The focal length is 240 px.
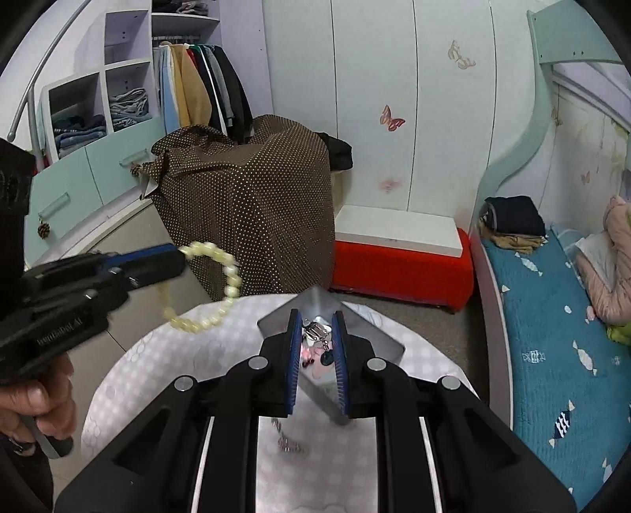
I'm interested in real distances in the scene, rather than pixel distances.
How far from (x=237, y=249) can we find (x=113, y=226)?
1.496 ft

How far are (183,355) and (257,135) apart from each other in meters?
1.01

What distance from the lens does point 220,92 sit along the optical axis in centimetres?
89.9

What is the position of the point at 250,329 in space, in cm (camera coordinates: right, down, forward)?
(-9.6, 10.6, 34.1)

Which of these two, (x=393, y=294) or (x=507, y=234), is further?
(x=393, y=294)

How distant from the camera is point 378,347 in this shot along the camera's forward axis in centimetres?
24.3

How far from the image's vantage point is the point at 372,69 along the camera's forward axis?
872 millimetres

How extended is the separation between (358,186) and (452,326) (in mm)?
896

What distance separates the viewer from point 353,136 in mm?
1119

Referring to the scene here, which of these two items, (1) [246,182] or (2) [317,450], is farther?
(1) [246,182]

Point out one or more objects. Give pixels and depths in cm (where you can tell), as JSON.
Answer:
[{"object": "small silver charm", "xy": [316, 330]}, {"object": "grey rectangular box", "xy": [379, 336], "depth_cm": 24.5}]

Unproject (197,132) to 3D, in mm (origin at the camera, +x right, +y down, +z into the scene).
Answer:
(-491, -519, 833)

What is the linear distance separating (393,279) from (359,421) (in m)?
0.96

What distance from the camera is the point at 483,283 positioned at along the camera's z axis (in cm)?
86.3

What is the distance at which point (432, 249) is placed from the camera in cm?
99.7

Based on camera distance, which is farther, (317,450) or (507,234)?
(507,234)

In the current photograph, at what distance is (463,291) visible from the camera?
1.01 metres

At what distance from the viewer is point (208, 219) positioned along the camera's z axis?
0.72 metres
